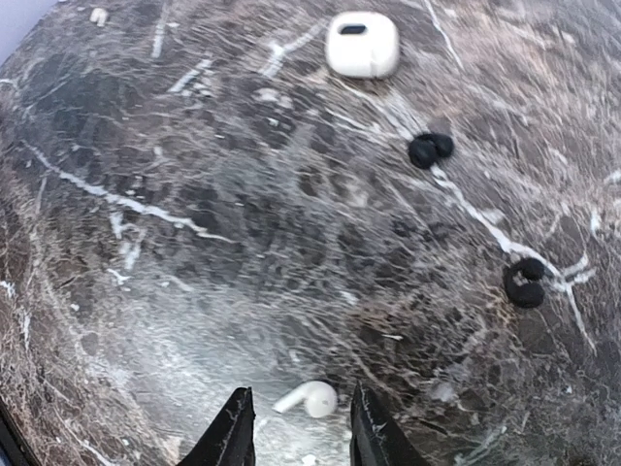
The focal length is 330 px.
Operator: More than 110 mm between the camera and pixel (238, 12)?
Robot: Yes
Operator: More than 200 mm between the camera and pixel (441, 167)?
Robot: No
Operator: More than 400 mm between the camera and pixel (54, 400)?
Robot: No
